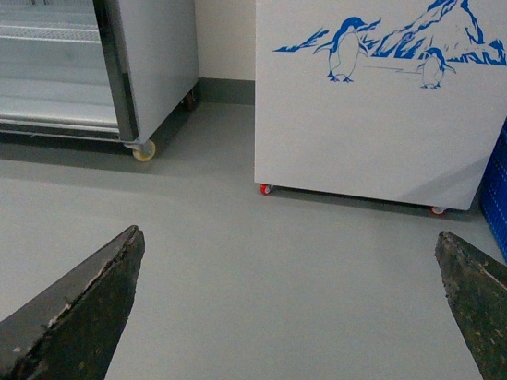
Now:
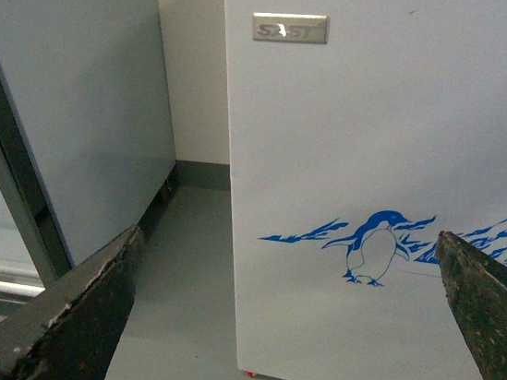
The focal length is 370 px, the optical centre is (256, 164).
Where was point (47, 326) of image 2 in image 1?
on the gripper
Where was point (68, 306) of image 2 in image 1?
on the gripper
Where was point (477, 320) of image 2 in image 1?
on the gripper
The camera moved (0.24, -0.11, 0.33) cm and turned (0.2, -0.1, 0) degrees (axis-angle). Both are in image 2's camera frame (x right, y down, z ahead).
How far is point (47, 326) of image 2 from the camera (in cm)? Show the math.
Same point in image 1: it moves with the camera, so can't triangulate
Depth ≈ 6.3 cm
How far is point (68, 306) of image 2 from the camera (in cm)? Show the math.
Same point in image 1: it moves with the camera, so can't triangulate
Depth ≈ 6.8 cm
